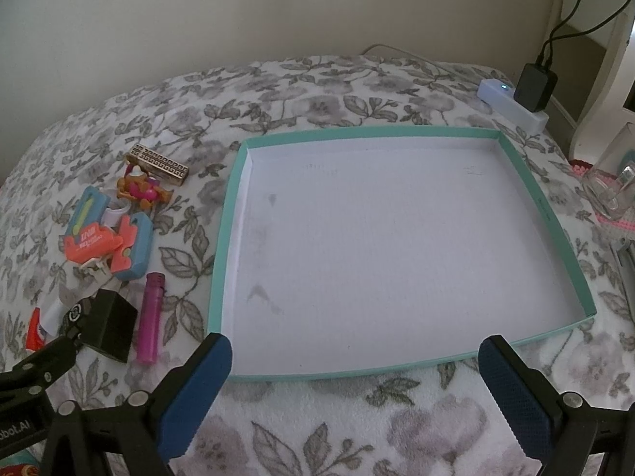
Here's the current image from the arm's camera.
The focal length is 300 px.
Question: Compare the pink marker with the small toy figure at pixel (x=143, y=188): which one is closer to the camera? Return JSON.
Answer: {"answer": "pink marker"}

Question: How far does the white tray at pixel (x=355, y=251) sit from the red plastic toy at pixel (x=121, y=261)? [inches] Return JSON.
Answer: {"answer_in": 8.6}

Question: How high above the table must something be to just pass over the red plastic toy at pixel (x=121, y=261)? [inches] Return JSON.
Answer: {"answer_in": 0.7}

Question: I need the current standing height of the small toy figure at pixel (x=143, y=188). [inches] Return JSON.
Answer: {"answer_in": 1.4}

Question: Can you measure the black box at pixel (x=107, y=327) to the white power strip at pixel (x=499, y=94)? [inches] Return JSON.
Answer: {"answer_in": 21.0}

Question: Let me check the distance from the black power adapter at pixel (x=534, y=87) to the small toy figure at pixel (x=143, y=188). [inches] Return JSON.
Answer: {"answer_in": 19.4}

